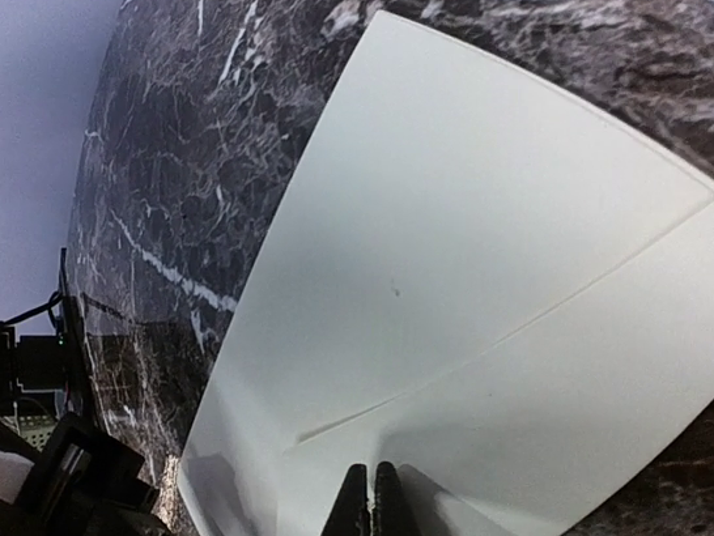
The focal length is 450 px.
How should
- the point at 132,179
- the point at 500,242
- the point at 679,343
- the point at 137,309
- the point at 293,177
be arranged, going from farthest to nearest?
the point at 132,179 > the point at 137,309 > the point at 293,177 > the point at 500,242 > the point at 679,343

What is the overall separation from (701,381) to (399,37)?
98mm

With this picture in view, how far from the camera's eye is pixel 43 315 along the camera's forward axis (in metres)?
0.554

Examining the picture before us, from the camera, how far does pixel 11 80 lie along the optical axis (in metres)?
0.411

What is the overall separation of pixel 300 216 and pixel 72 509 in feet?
0.405

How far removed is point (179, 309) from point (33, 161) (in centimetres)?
47.8

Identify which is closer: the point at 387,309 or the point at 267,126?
the point at 387,309

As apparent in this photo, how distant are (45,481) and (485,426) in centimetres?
13.9

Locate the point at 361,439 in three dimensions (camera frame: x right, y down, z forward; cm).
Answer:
(0.1, 4.2, 10.4)

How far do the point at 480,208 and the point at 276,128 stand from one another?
3.22 inches

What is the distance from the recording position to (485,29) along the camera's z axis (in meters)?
0.083

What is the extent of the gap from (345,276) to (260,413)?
60 mm

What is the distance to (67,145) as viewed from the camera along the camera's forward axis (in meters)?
0.497

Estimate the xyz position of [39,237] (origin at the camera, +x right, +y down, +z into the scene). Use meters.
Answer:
(-0.455, -0.040, 0.532)

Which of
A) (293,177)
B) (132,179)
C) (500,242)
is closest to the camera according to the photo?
(500,242)

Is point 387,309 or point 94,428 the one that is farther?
point 94,428

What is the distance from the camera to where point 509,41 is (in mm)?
79

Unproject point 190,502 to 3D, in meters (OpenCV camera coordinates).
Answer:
(-0.081, 0.114, 0.188)

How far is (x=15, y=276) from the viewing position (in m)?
0.532

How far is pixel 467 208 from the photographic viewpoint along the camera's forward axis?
0.086 metres

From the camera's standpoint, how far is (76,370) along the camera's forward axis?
0.396 meters

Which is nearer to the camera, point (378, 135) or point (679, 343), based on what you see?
point (679, 343)

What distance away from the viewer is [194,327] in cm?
17.9
